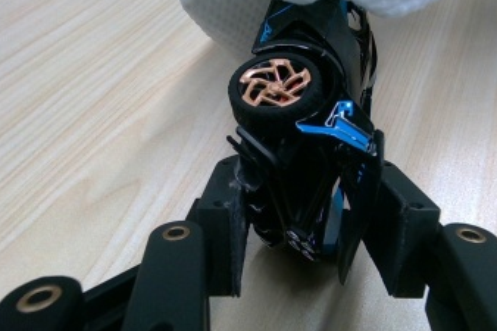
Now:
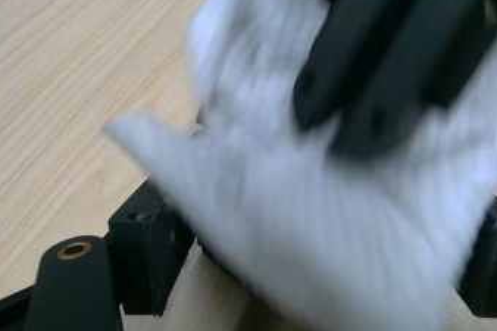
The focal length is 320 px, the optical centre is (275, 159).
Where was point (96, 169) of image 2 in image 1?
[82, 178]
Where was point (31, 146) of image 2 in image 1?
[26, 152]
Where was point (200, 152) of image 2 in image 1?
moved
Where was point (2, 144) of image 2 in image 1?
[0, 148]
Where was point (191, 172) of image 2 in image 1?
moved
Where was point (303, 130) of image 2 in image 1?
moved
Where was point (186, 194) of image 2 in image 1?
moved
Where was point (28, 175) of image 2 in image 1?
[20, 178]
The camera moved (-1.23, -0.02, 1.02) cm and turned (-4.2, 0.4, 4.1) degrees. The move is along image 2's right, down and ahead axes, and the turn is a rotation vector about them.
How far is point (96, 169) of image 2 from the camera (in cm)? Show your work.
Match in image 1: (82, 178)
Lens distortion: small
With the camera's turn undone = (82, 178) rotated by (4.2, -0.4, -4.1) degrees = (81, 168)
Disparity in x = 81 - 96 = -15 px
Pixels from centre = 81 - 275 = -194 px
Depth = (focal length * move right - pixels from centre * move ahead) / disparity = (320 * (-1.23) - (-194) * 1.02) / (-15) = (-393.6 - (-197.88)) / (-15) = -195.72 / (-15) = 13.0 cm
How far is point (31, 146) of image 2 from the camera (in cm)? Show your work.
Match in image 1: (26, 152)
Lens distortion: small
With the camera's turn undone = (26, 152) rotated by (4.2, -0.4, -4.1) degrees = (21, 146)
Disparity in x = 21 - 31 = -10 px
Pixels from centre = 21 - 275 = -254 px
Depth = (focal length * move right - pixels from centre * move ahead) / disparity = (320 * (-1.23) - (-254) * 1.02) / (-10) = (-393.6 - (-259.08)) / (-10) = -134.52 / (-10) = 13.5 cm
